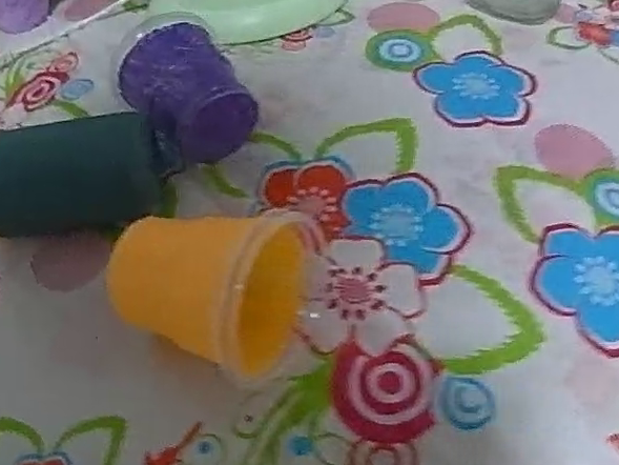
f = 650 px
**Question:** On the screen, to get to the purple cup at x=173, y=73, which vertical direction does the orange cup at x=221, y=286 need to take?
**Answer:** Up.

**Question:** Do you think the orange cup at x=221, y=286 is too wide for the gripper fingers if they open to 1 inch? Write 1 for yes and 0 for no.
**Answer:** 1

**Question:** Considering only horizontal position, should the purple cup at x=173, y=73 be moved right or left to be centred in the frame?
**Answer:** Right.

